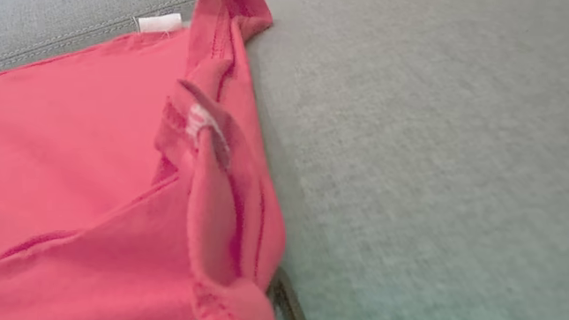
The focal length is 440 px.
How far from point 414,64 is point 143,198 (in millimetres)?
138

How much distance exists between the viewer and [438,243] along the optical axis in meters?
0.129

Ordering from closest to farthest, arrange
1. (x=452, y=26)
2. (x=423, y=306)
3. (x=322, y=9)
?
(x=423, y=306) < (x=452, y=26) < (x=322, y=9)

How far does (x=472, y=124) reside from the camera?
0.169 meters

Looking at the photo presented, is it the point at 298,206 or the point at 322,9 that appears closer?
the point at 298,206

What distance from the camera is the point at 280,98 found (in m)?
0.198

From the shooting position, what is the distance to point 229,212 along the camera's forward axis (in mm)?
109

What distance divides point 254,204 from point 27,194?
0.340 feet

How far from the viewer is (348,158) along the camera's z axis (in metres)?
0.162

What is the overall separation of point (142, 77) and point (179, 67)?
0.020 m

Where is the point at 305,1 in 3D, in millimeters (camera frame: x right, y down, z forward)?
(12, -97, 295)

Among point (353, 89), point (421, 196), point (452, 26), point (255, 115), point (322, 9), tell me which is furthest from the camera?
point (322, 9)

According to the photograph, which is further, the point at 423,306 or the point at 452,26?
the point at 452,26

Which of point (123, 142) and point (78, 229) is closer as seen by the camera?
point (78, 229)

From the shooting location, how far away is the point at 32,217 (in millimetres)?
151

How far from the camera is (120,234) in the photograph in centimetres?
12.1

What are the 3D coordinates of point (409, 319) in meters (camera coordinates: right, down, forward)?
(0.033, 0.042, 0.112)

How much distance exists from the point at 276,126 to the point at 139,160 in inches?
2.22

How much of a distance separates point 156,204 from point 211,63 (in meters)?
0.094

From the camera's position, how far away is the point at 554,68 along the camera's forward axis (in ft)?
0.631

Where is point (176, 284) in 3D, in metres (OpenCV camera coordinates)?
(-0.030, 0.035, 0.117)

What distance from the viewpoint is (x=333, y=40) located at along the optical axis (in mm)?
237

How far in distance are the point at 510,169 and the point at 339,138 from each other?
5.8 centimetres
